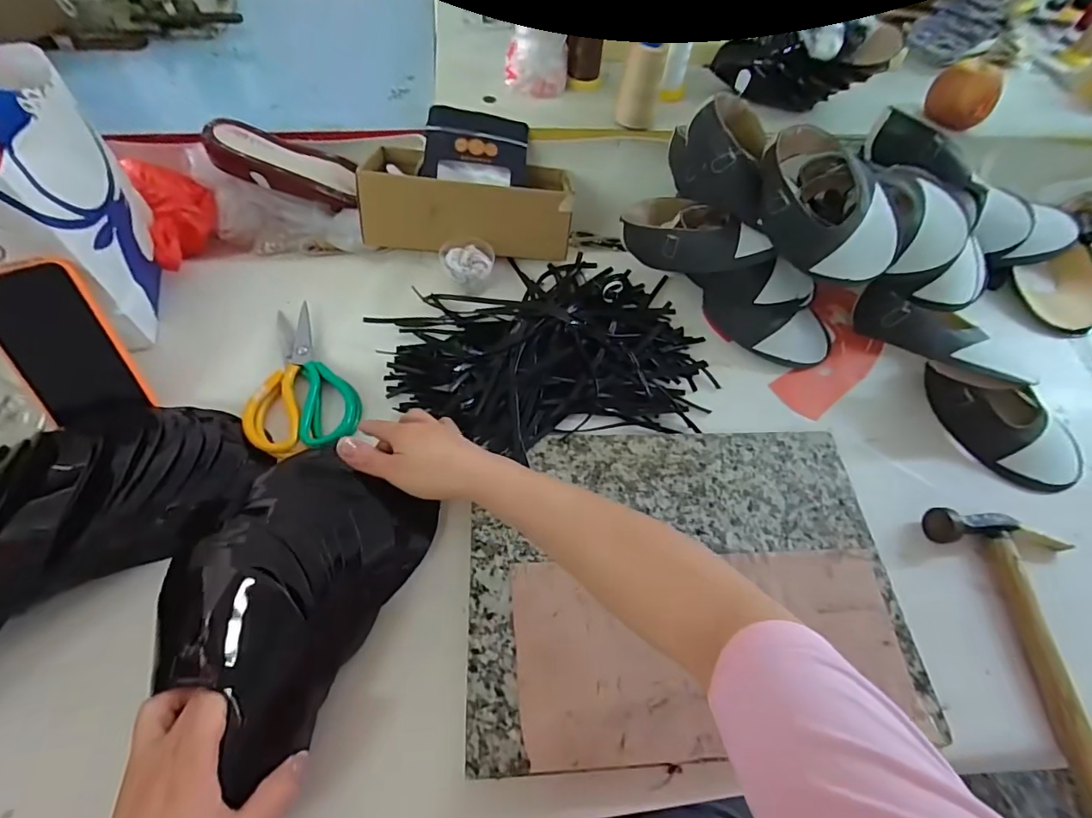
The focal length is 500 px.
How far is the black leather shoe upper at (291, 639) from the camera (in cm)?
38.8
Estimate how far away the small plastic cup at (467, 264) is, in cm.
61.5
